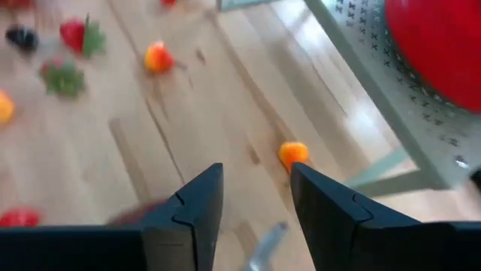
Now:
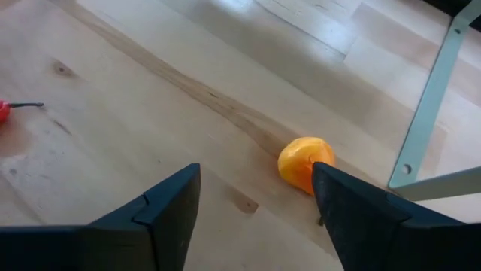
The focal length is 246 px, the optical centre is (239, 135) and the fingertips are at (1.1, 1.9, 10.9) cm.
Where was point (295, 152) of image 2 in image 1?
[290, 145]
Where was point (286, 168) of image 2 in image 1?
[282, 151]
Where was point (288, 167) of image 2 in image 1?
[283, 152]
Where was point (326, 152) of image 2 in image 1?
[304, 153]
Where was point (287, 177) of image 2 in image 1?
[281, 157]
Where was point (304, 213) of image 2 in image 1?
[281, 178]
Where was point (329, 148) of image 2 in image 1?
[307, 152]
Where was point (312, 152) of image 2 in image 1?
[298, 149]
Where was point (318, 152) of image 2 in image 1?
[300, 151]
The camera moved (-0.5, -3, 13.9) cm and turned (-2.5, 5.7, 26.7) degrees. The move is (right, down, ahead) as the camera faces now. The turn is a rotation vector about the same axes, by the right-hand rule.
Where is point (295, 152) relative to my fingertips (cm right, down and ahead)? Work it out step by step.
In image 1: (290, 145)
Lens distortion: small
Without the rotation = (290, 145) rotated by (2.5, -5.7, -26.7) degrees = (262, 116)
Shift in y = 116 − 152 = -36 px
Pixels from centre = 116 − 135 = -19 px
Depth = (focal length × move down − pixels from centre × move ahead) / shift = (246 × (-3) − (-19) × 13.9) / (-36) = (-738 − (-264.1)) / (-36) = -473.9 / (-36) = 13.2 cm
Right of the camera = (x − centre x) × depth / focal length = (295 − 239) × 13.2 / 246 = 3.0 cm
Down from the camera = (y − centre y) × depth / focal length = (152 − 135) × 13.2 / 246 = 0.9 cm
Offset = (right, down, depth) − fingertips = (3.0, 0.9, 13.2) − (1.1, 1.9, 10.9) = (1.9, -1.0, 2.3) cm
Between the fingers? no
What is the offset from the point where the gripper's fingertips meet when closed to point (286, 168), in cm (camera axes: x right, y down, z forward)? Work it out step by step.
In image 1: (282, 151)
Lens distortion: small
Without the rotation = (282, 151) rotated by (2.5, -5.7, -26.7) degrees = (258, 125)
Shift in y = 125 − 168 = -43 px
Pixels from centre = 125 − 135 = -10 px
Depth = (focal length × move down − pixels from centre × move ahead) / shift = (246 × (-3) − (-10) × 13.9) / (-43) = (-738 − (-139)) / (-43) = -599 / (-43) = 13.9 cm
Right of the camera = (x − centre x) × depth / focal length = (286 − 239) × 13.9 / 246 = 2.7 cm
Down from the camera = (y − centre y) × depth / focal length = (168 − 135) × 13.9 / 246 = 1.9 cm
Offset = (right, down, depth) − fingertips = (2.7, 1.9, 13.9) − (1.1, 1.9, 10.9) = (1.6, 0.0, 3.0) cm
Between the fingers? no
